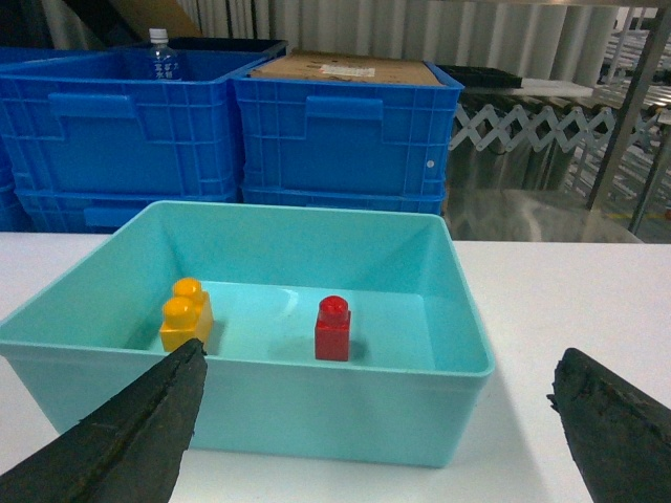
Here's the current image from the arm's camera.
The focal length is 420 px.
- I need to point straight at the blue box seen at <315, 402>. How much left/right, how much up/down in centimetres? Digits only. Positive means right and down.
= (-2.9, 13.6)
- fingertips to the blue box seen at <315, 402>, forward component along the approach axis only in centimetres? Digits only.
= 10.4
- Compute the lateral displacement of the red block seen at <331, 327> from the center of the fingertips. Report lengths in centimetres. Digits only. Count right as positive.
= -2.4
